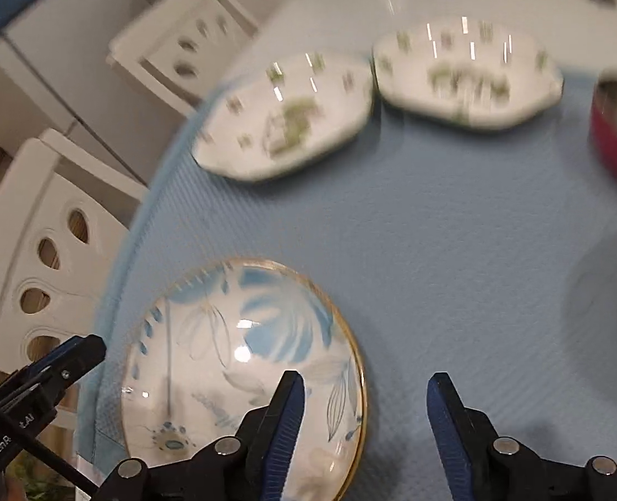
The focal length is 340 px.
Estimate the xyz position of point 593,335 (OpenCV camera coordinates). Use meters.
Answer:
(0.183, 0.050, 0.156)

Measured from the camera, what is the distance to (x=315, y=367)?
0.190m

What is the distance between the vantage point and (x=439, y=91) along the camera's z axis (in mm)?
297

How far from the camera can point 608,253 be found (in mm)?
174

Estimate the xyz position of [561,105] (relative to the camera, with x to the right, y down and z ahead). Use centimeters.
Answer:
(24.0, -15.7, 24.6)

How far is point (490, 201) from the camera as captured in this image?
0.744 ft

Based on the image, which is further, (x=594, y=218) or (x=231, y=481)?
(x=594, y=218)

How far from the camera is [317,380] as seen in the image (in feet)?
0.612

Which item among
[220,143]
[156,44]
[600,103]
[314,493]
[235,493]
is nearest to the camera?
[235,493]

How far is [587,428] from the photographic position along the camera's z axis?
13.1cm

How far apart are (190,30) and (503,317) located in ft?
2.267

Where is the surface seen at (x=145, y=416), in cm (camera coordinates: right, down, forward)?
(-12.4, 11.4, 20.4)

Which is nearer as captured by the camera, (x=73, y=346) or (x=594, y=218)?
(x=73, y=346)

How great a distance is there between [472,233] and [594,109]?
158 millimetres

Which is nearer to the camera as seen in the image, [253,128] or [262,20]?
[253,128]

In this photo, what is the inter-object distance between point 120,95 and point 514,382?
115.7 centimetres

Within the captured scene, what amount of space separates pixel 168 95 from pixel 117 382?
0.441 m

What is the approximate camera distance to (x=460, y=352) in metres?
0.187

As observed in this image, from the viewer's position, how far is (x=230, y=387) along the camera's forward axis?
0.206m

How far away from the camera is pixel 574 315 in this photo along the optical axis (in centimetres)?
16.8

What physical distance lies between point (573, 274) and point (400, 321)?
0.423 ft

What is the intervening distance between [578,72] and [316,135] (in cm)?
31.5

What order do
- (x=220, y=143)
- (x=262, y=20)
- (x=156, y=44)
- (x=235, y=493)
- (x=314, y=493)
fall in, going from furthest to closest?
(x=262, y=20) → (x=156, y=44) → (x=220, y=143) → (x=314, y=493) → (x=235, y=493)
